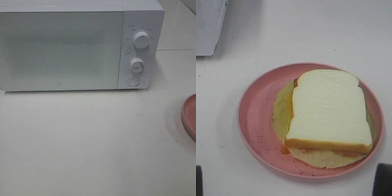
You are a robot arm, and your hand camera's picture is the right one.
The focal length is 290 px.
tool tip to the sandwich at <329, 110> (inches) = 11.1
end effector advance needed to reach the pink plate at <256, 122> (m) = 0.302
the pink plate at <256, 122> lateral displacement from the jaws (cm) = left by 4.1
